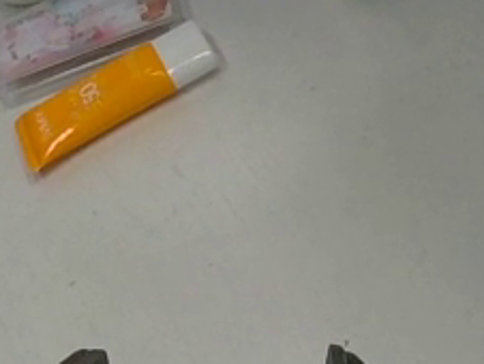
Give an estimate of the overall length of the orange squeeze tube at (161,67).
11.6 cm
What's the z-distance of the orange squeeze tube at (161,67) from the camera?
44.8 cm
